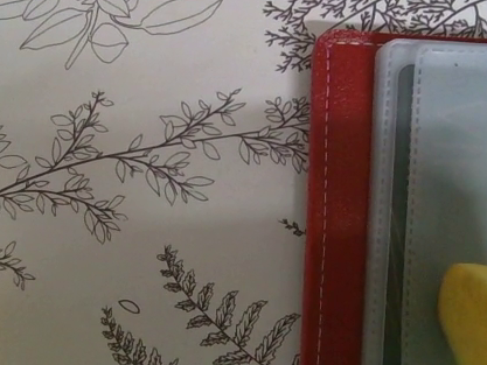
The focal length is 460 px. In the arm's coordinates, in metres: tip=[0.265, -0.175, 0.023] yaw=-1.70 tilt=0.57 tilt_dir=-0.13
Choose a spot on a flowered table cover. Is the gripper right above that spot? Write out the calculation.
Flowered table cover: pixel (75, 26)
Where the gripper would land: (215, 277)
Error right in the image ≈ -0.034 m
Error up in the image ≈ 0.060 m
Image right, in the arm's axes = (cos(yaw), sin(yaw)) = (cos(-1.70), sin(-1.70)) = (-0.129, -0.992)
Image up, in the arm's axes = (-sin(yaw), cos(yaw)) = (0.992, -0.129)
Move = error right × image right + error up × image up = -0.034 × (-0.129, -0.992) + 0.060 × (0.992, -0.129) = (0.064, 0.026) m
Goal = tip + move = (0.265, -0.175) + (0.064, 0.026) = (0.329, -0.149) m
Distance to move = √(0.064² + 0.026²) = 0.069 m
Lined up (within 0.02 m)? 0.069 ≥ 0.02, so no
